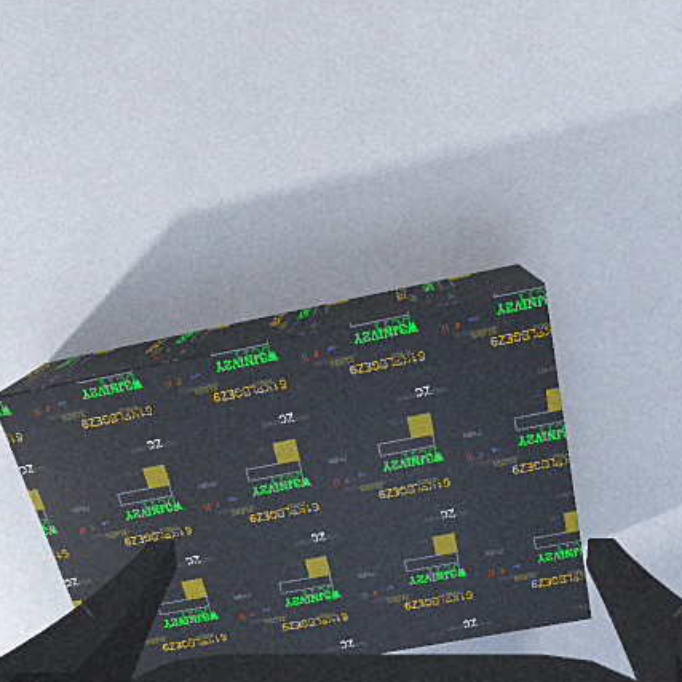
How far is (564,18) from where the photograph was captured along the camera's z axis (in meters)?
0.242

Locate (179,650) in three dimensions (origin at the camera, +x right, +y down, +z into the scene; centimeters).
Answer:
(-6.7, 13.0, 27.3)

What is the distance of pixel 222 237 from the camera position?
270mm

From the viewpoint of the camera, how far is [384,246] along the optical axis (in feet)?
0.878

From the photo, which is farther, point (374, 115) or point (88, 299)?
point (88, 299)

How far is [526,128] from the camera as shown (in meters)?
0.253

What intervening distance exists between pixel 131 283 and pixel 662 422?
0.780 feet

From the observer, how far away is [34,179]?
26.7 centimetres

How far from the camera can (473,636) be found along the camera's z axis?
0.265 meters

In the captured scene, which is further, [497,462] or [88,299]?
[88,299]

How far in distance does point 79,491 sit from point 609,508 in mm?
230

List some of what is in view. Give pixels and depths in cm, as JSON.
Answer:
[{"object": "box", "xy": [320, 473], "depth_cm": 24.8}]

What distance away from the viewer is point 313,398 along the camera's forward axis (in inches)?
9.43

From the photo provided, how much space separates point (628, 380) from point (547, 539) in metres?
0.079

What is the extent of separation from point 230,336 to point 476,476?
10.9cm

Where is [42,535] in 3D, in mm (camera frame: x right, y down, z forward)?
(-142, 93, 313)

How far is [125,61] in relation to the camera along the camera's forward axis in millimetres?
253
